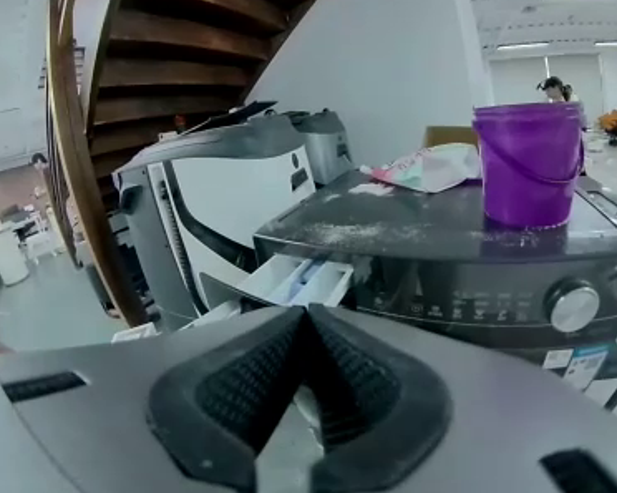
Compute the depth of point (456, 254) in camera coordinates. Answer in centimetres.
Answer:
27.6 centimetres
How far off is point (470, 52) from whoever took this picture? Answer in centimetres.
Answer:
106.2 centimetres
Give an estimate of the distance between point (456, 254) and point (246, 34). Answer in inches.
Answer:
71.6 inches
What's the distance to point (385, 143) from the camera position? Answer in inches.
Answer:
57.0 inches
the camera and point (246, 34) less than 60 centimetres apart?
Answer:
No
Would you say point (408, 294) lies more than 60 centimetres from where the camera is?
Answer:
No
